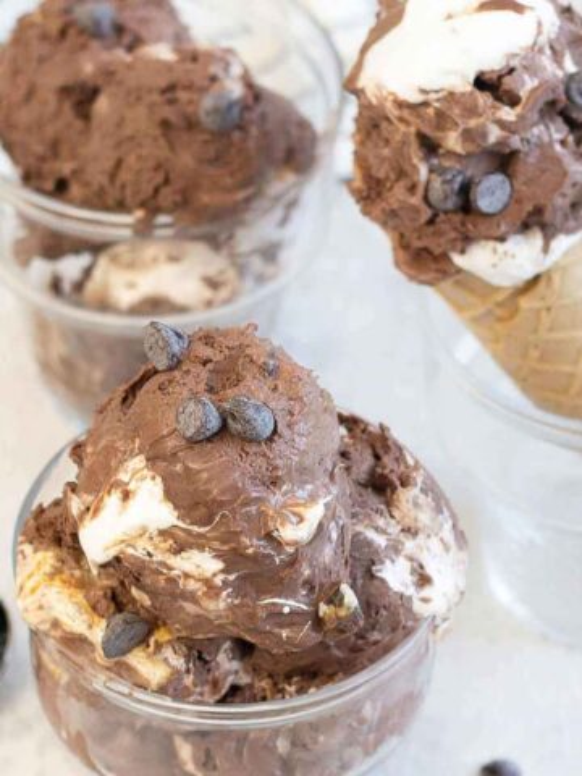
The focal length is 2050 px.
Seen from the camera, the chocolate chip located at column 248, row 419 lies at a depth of 38.6 centimeters.
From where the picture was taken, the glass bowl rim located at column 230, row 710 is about 41.4 centimeters away.
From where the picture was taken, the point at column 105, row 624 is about 41.5 centimeters away.
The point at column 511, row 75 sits 45.6 centimeters from the camera.
